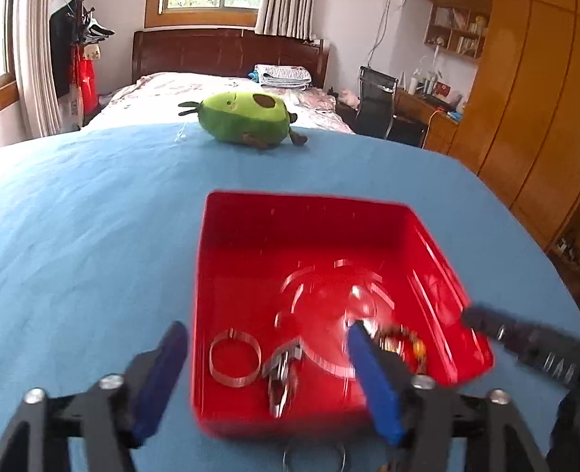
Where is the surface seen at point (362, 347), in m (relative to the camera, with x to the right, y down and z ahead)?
(0.028, 0.042, 0.100)

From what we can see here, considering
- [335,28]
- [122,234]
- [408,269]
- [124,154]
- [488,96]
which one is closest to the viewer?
[122,234]

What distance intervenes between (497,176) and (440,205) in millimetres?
1519

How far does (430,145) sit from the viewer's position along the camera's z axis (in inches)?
84.82

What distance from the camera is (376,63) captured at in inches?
100.24

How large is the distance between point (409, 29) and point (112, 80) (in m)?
3.063

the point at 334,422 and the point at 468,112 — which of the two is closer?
the point at 334,422

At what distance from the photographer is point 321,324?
0.273 m

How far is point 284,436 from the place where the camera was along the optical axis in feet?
0.600

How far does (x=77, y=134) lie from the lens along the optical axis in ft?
1.756

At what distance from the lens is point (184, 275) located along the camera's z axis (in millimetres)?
283

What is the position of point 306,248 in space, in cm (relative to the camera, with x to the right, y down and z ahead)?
(2.1, 1.5, 35.2)

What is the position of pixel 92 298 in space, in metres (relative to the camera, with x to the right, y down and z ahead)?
(-0.200, 0.061, 0.235)

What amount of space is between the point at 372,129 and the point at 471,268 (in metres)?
2.151

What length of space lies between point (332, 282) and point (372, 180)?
0.927ft

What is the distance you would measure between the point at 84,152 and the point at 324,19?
106.88 inches

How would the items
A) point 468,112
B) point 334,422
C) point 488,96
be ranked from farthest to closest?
point 468,112
point 488,96
point 334,422

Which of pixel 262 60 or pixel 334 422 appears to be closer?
pixel 334 422

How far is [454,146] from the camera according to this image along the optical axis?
6.232 ft

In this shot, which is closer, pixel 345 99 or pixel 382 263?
pixel 382 263

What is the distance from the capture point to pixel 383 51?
2471 millimetres

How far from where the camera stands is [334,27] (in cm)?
226.0

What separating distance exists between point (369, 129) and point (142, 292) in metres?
2.424
